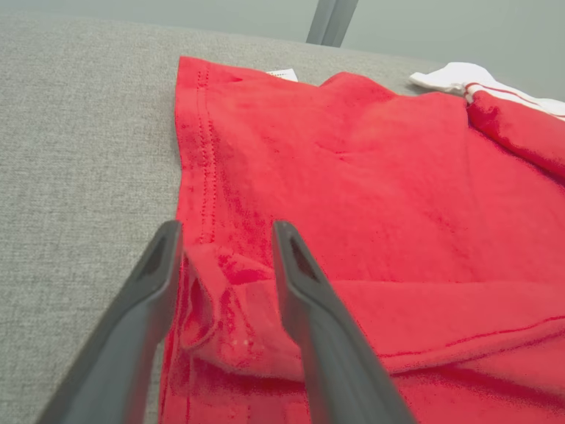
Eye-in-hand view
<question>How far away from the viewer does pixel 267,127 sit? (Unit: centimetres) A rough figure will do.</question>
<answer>Around 18 cm.</answer>
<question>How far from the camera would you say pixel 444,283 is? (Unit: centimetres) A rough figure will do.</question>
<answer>Maybe 16 cm.</answer>
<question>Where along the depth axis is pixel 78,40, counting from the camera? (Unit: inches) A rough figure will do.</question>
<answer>Close to 10 in.</answer>
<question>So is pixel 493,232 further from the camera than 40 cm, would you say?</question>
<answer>No.</answer>
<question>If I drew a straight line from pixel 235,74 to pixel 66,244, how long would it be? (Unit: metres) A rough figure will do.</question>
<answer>Around 0.14 m.</answer>
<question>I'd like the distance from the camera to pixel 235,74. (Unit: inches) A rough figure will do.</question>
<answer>Roughly 8 in from the viewpoint.</answer>
